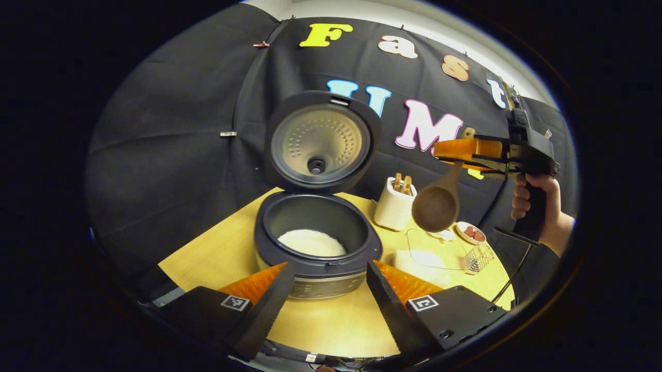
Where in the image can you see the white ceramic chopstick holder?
(394, 206)

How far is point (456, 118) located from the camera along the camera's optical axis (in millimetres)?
622

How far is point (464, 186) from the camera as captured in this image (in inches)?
28.08

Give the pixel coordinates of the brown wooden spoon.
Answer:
(436, 206)

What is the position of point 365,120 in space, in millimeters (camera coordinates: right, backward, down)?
(65, -276, -147)

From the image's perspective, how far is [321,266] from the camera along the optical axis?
0.20 m

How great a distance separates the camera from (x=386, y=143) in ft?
2.44

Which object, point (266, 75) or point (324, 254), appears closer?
point (324, 254)

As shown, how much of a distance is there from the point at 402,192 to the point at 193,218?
3.212 ft

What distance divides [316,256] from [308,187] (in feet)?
0.64

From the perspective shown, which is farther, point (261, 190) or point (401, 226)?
point (261, 190)

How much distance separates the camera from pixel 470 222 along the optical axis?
2.561ft

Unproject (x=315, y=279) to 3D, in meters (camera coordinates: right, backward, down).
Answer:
(-0.020, -0.185, 0.132)

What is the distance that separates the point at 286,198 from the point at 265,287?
0.831 feet

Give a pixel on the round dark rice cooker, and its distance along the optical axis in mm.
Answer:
(317,243), 361 mm

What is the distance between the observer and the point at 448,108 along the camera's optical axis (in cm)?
61.3

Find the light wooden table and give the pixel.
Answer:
[341, 321]

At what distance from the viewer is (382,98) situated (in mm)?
665

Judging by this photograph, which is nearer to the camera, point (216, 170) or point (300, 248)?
point (300, 248)

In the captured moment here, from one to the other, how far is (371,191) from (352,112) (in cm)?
61.8

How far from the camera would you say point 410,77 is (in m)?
0.59
